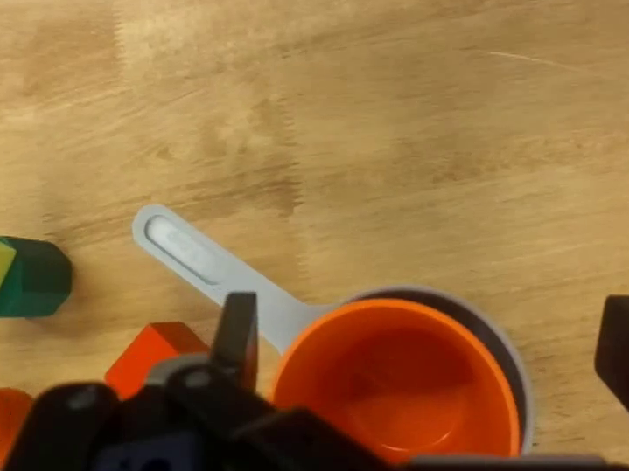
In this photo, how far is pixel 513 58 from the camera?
0.948 feet

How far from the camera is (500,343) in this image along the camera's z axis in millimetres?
221

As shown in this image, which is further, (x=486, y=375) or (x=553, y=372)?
(x=553, y=372)

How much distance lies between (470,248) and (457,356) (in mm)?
50

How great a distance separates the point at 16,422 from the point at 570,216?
0.881 feet

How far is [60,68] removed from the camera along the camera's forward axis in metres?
0.336

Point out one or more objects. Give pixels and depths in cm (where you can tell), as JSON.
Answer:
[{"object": "green block", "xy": [34, 278], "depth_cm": 29.3}, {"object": "orange block", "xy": [156, 356]}]

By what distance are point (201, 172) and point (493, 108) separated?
0.140 m

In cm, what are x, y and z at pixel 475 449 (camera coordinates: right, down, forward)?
(6.2, 8.3, 24.7)

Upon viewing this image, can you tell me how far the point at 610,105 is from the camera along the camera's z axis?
0.278m

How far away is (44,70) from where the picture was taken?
338 millimetres

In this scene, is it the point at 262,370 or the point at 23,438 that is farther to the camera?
the point at 262,370

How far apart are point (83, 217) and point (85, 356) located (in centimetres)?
7.0

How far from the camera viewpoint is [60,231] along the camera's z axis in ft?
1.066

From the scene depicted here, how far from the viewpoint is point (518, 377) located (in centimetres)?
21.8

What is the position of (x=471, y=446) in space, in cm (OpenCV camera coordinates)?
(6.2, 8.3, 25.2)

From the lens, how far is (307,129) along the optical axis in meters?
0.305

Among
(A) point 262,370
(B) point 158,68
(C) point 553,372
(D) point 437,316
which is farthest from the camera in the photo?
(B) point 158,68
